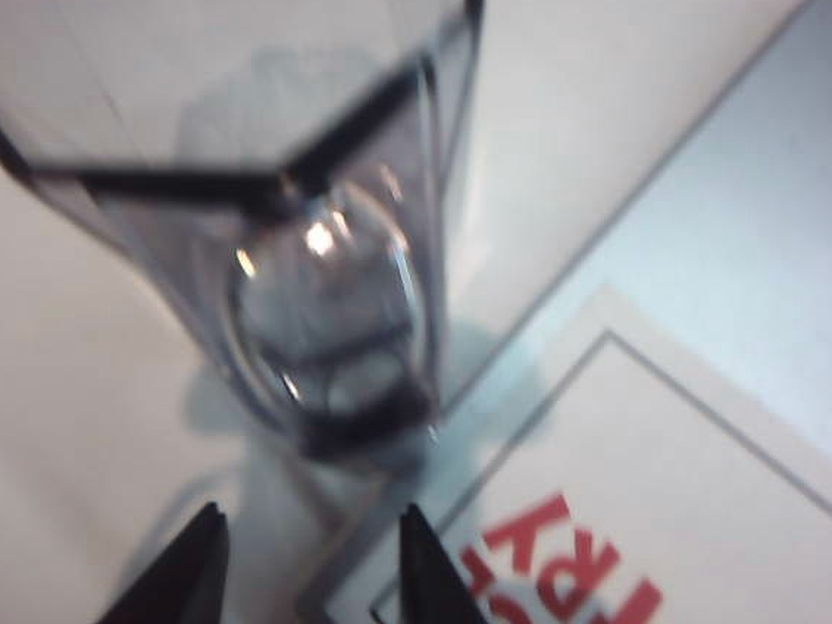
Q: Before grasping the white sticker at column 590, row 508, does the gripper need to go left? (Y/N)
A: N.
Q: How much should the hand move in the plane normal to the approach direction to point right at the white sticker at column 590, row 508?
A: Right 5.1 cm, down 3.0 cm.
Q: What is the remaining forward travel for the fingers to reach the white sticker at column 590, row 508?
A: About 2.9 cm.
